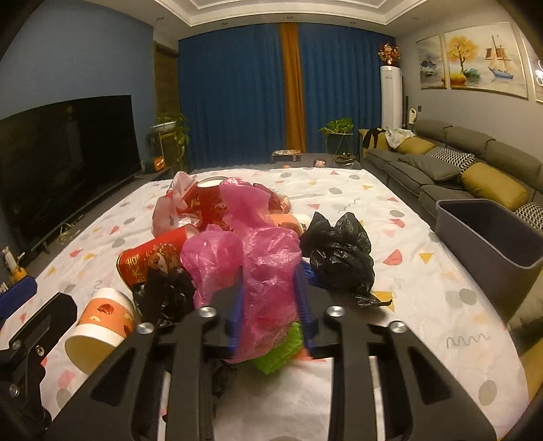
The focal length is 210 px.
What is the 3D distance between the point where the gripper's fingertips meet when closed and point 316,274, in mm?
81

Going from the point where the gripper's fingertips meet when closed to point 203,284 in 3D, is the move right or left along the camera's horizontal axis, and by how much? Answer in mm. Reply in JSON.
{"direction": "left", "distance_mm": 40}

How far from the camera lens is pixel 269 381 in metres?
0.13

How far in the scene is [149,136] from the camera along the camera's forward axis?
6.731 ft

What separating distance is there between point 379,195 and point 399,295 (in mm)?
308

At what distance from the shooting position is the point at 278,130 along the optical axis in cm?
305.3

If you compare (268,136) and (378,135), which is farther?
(268,136)

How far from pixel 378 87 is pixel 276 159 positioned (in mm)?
2511

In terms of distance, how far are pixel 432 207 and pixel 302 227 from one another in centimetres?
140.3

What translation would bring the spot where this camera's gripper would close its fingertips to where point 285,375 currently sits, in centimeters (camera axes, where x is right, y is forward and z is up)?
(1.1, 0.9, -8.9)

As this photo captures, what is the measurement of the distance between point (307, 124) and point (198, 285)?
3327 millimetres

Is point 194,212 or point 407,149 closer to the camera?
point 194,212

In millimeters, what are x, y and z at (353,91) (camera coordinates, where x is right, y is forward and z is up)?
(1315, 2654, 2069)

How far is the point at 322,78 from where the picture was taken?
2607 millimetres

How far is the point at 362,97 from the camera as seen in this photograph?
105.76 inches

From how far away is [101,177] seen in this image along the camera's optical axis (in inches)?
50.25

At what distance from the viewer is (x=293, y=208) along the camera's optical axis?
0.40m

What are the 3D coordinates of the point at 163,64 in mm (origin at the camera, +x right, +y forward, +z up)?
(-1571, 2126, 2314)

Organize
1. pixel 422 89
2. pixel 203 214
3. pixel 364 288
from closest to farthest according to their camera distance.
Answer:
1. pixel 364 288
2. pixel 203 214
3. pixel 422 89

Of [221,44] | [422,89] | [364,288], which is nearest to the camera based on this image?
[364,288]

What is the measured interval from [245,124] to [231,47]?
1.38 m

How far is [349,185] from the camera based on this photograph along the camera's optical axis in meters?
0.50

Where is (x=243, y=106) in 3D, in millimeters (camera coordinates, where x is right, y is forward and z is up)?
(-417, 2884, 1800)

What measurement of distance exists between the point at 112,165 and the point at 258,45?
271.7 centimetres

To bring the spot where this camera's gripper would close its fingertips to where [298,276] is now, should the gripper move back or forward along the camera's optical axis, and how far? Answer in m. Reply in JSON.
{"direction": "back", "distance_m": 0.032}

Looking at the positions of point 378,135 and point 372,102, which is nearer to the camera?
point 378,135

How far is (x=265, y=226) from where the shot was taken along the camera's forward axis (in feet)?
0.37
